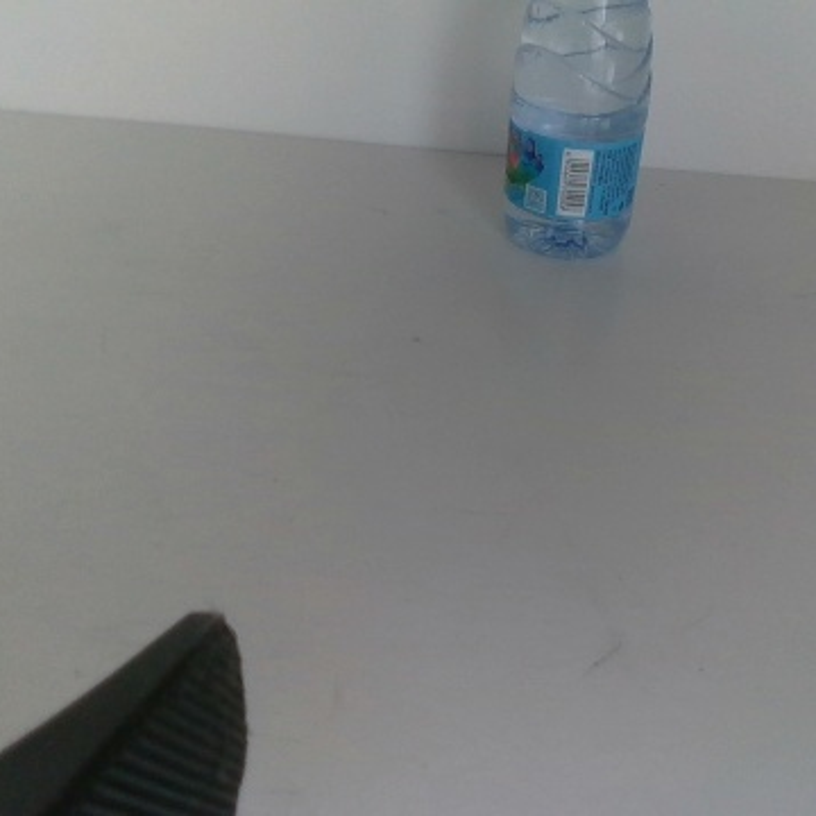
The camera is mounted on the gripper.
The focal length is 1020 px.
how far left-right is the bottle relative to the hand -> 3.5 centimeters to the right
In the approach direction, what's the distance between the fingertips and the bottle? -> 39.4 centimeters
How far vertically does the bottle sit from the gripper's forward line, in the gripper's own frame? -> 5.9 centimeters up
